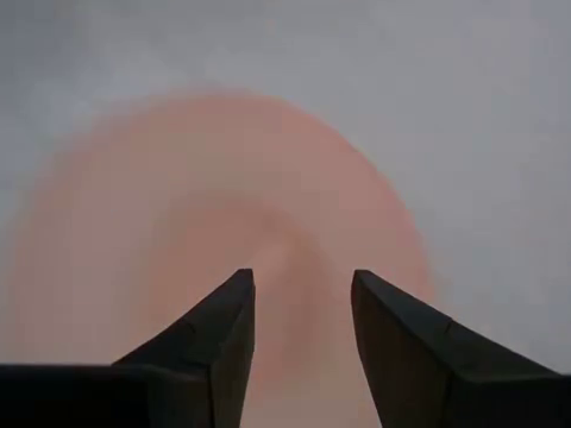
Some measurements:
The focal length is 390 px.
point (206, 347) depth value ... 6 centimeters
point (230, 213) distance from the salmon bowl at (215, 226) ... 1 centimeter
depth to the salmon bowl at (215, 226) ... 21 centimeters
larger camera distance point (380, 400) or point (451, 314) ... point (451, 314)
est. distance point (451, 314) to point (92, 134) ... 22 centimeters
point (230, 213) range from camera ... 21 centimeters
